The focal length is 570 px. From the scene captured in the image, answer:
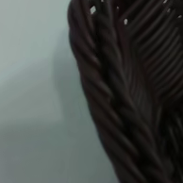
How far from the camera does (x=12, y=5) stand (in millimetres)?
415

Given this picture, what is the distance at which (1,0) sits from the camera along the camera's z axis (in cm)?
41.7

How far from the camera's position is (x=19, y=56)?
398mm

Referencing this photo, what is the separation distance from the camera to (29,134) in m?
0.376

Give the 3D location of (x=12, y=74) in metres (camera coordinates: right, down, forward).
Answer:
(-0.054, -0.012, 0.394)

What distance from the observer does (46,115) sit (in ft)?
1.245

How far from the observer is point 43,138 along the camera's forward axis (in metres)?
0.374

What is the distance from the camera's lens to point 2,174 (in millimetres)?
368

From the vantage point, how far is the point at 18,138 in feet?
1.232

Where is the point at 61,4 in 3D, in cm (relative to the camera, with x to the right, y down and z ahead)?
(-2.1, -6.2, 41.1)

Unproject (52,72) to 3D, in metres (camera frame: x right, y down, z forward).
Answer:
(-0.027, -0.013, 0.391)

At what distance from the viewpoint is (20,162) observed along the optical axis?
0.369 meters
